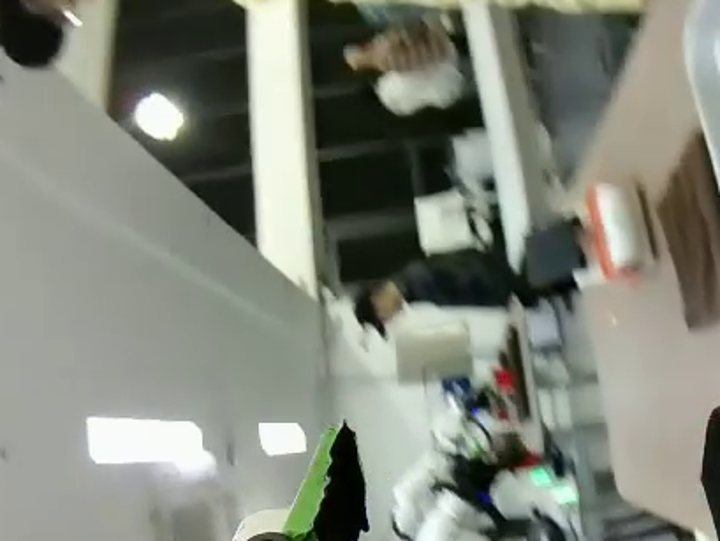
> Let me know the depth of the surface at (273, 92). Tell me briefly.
About 7.17 meters from the camera.
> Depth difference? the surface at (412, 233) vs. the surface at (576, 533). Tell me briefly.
About 4.61 meters.
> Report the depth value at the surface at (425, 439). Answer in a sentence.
The depth is 6.06 meters.
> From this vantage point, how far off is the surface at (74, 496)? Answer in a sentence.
It's roughly 2.26 meters from the lens.
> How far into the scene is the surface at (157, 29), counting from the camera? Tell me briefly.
Estimated at 7.36 meters.
